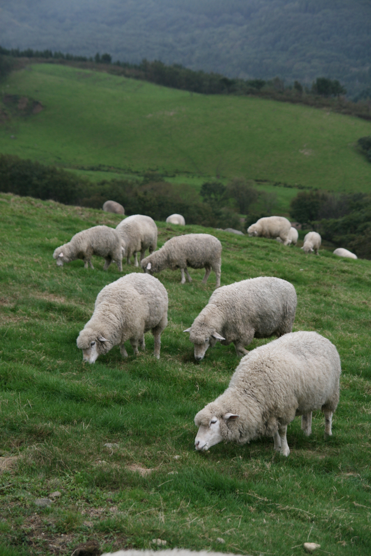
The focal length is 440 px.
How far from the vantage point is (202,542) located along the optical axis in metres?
3.75

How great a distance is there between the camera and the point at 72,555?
3.52 meters

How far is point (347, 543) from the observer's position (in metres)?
4.13

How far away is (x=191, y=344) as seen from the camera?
9398mm

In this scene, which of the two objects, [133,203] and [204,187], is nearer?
[133,203]

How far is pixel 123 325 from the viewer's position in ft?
26.3

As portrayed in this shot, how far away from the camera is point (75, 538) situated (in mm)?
3699

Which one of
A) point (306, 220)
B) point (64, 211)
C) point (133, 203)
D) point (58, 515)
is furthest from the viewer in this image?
point (306, 220)

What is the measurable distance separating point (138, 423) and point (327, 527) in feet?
8.63

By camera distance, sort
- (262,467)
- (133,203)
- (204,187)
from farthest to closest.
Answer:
(204,187) > (133,203) > (262,467)

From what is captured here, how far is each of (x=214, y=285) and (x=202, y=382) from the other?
7.31m

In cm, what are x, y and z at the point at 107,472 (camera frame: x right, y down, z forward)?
(-83, 208, 468)

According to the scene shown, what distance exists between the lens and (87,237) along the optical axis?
534 inches

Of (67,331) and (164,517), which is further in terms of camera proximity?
(67,331)

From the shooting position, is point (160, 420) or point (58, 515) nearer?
point (58, 515)

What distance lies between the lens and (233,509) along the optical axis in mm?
4461

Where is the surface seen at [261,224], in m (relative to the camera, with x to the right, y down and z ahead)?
(4.64, -3.30, 26.97)

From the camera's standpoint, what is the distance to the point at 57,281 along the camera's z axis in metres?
11.3

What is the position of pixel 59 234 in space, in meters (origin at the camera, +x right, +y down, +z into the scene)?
(-4.71, -1.64, 16.45)

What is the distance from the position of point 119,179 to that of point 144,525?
6595cm

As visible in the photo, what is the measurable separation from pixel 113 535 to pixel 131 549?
0.25 metres

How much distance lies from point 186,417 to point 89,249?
8.34m

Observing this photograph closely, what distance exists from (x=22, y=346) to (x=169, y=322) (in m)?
3.65
